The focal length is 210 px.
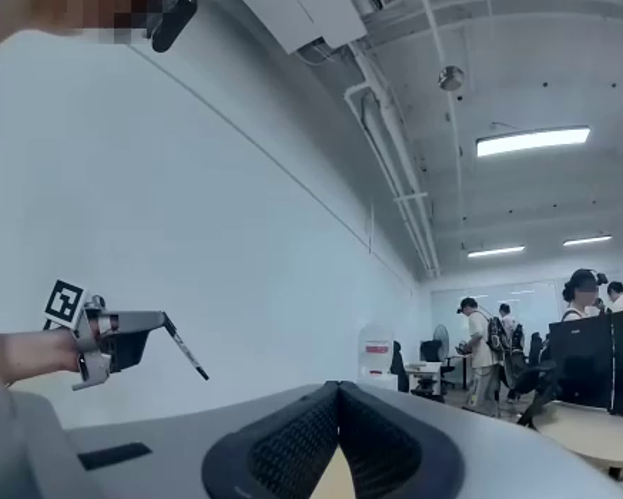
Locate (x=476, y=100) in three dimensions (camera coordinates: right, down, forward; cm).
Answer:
(186.0, -183.1, 186.4)

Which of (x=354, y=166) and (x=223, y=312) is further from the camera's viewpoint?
(x=354, y=166)

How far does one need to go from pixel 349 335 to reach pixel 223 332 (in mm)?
1181

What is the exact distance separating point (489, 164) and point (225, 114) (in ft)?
12.335

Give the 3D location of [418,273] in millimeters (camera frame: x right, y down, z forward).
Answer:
(2642, 549, 4895)

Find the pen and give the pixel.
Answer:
[184, 348]

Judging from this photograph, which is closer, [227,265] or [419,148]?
[227,265]

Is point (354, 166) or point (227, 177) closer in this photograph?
point (227, 177)

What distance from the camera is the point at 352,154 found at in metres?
2.421

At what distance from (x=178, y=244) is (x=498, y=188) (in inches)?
187.79

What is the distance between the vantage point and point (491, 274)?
13.635 ft

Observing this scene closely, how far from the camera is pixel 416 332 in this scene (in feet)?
13.375

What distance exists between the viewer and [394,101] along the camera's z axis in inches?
68.75

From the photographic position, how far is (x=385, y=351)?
5.410 feet

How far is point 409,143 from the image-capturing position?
2.327 metres

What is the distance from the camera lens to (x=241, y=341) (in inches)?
34.16

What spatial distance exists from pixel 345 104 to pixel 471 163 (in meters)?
2.250

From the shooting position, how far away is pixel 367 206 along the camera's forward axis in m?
2.509
